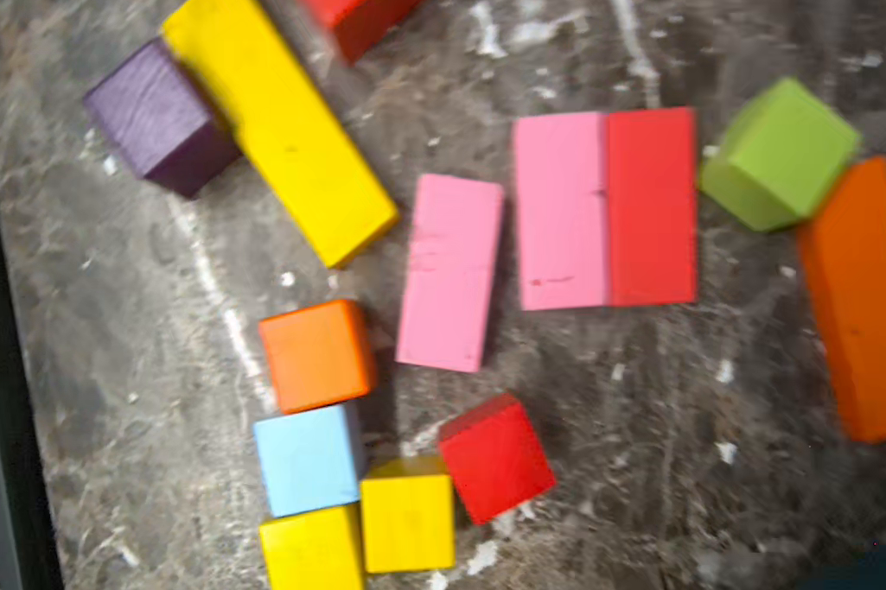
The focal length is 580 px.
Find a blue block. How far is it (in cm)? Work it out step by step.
Pixel: (311, 453)
Endpoints: (262, 470), (363, 449)
Size in the image = √((363 − 262)² + (470 − 449)²) = 103 px
Physical size ≈ 3.3 cm
Depth = focal length × physical size / size in the image = 580 × 3.3 / 103 = 18.6 cm
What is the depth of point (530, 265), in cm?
19.8
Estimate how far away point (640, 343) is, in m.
0.216
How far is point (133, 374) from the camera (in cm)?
21.3
